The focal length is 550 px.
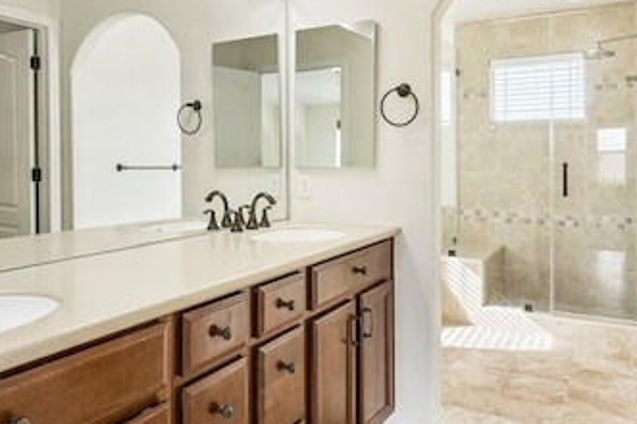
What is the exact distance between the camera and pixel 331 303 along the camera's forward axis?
197 centimetres

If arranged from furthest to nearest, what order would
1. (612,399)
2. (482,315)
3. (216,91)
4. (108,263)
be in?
(482,315) > (612,399) > (216,91) > (108,263)

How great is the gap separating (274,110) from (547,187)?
2995mm

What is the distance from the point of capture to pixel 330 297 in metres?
1.95

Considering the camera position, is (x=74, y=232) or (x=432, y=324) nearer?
(x=74, y=232)

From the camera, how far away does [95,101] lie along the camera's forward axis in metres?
1.71

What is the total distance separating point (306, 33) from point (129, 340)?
1.91 metres

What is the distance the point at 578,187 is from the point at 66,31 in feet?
13.9

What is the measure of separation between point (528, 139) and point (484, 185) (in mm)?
529

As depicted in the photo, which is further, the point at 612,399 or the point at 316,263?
the point at 612,399

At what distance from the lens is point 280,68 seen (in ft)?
8.75

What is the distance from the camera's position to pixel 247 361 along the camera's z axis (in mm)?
1519

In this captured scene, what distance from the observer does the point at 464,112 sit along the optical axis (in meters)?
4.97

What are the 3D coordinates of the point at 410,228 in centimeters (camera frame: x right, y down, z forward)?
(39, 6, 248)

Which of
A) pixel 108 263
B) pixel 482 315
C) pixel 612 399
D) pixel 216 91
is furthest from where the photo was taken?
pixel 482 315

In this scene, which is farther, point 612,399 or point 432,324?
point 612,399

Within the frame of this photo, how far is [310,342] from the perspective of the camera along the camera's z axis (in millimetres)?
1838

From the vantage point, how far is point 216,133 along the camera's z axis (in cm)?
233

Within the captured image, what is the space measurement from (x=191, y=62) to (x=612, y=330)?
3506mm

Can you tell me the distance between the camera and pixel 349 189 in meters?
2.60

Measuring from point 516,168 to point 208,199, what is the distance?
3.34 metres

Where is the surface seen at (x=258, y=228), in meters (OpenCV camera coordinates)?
(-0.28, 0.07, 2.47)

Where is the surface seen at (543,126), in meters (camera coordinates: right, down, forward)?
(1.83, -0.73, 4.74)
